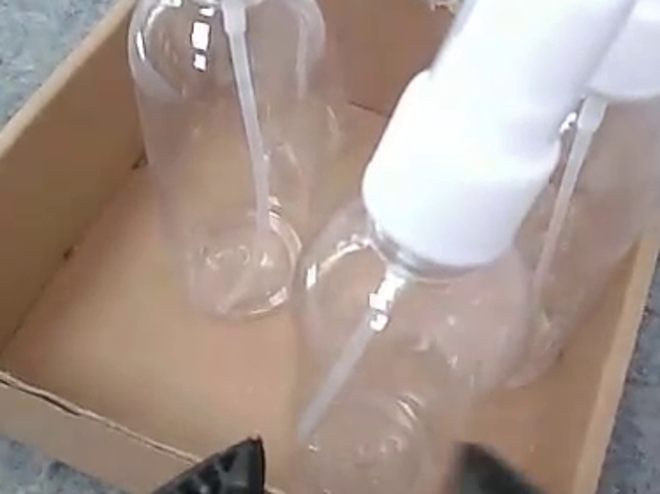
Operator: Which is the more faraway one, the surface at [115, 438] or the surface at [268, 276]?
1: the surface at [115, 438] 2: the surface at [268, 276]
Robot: 2
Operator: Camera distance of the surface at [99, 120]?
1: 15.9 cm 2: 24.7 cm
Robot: 2
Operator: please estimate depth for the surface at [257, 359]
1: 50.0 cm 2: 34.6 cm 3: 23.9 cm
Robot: 3
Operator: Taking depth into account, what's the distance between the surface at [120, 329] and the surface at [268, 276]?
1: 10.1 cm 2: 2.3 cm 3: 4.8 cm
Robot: 3
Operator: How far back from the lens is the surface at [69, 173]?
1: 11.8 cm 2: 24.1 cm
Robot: 2
